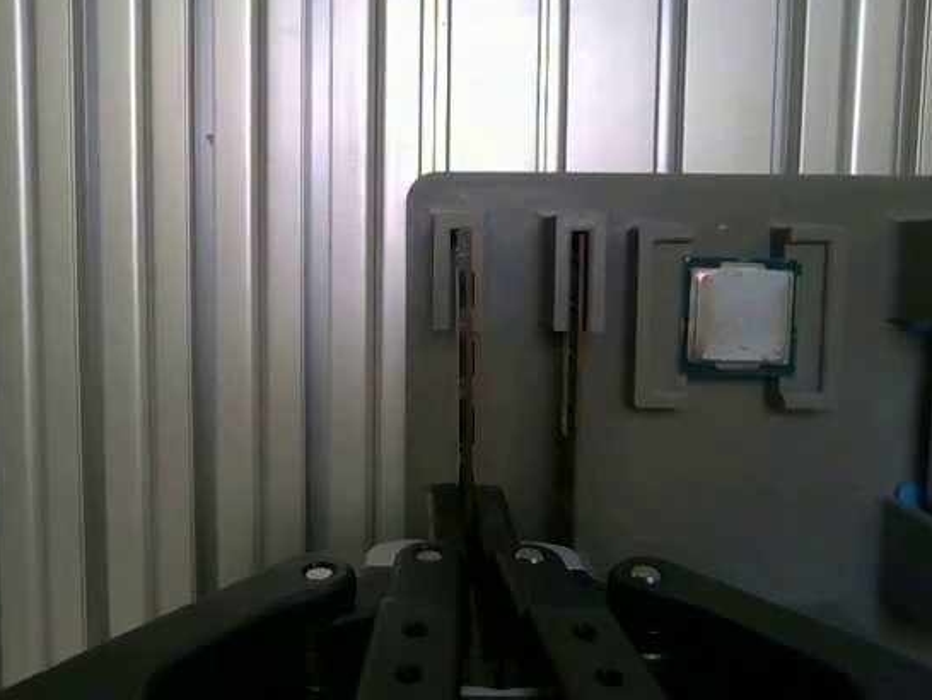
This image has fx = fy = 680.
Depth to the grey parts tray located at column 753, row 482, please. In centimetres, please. 22.3 centimetres
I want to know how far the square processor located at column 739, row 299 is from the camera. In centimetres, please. 20.7 centimetres
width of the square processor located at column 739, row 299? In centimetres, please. 3.4 centimetres
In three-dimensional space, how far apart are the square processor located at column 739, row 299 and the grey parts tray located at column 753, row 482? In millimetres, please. 64 millimetres
